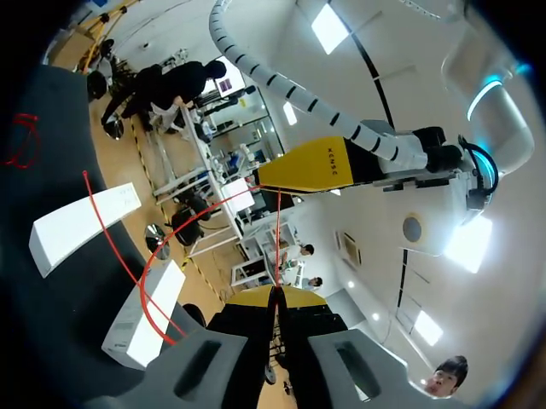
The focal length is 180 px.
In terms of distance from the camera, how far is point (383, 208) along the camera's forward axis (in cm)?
226.2

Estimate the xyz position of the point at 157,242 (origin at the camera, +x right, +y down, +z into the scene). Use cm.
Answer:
(-115.5, 32.8, 143.1)

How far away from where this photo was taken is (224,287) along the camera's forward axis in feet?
8.598

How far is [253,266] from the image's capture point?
12.051 feet

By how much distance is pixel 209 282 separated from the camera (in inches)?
87.25

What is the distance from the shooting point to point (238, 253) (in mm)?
4456

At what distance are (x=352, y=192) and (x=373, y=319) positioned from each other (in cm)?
363.1

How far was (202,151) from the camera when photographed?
64.93 inches

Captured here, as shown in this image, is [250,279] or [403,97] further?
[250,279]

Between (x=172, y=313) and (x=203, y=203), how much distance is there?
4.425 ft

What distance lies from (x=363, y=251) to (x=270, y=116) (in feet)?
15.562

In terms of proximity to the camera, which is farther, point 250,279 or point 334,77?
point 250,279

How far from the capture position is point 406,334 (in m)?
2.119

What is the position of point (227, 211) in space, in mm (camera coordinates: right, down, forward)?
(-520, 35, 1819)

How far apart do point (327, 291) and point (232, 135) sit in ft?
20.490

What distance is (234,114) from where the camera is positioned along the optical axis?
516.2 cm

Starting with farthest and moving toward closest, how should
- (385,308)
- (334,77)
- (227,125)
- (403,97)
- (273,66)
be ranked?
1. (227,125)
2. (273,66)
3. (385,308)
4. (334,77)
5. (403,97)
